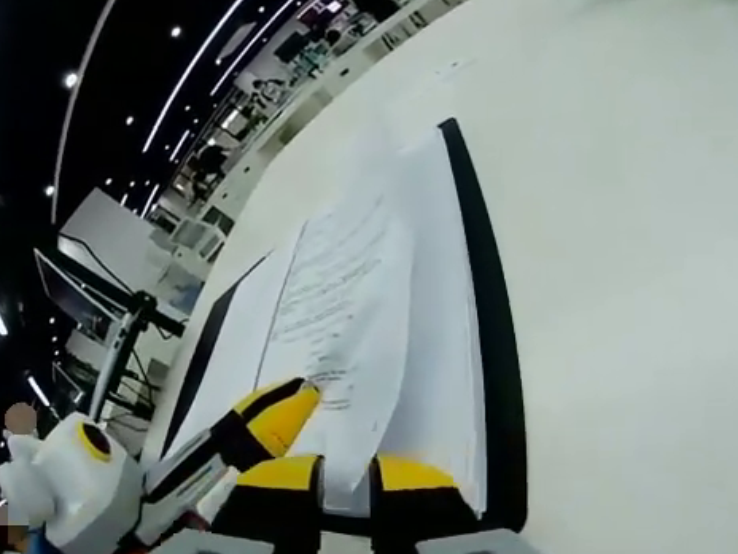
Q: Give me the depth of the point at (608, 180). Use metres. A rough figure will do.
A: 0.14
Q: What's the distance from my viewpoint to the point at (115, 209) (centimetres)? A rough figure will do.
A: 385
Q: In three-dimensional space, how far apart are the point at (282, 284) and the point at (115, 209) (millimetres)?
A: 5141
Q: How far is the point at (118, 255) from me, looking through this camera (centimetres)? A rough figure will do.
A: 368
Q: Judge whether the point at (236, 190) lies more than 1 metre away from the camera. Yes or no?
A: Yes
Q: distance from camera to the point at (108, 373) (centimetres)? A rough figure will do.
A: 46
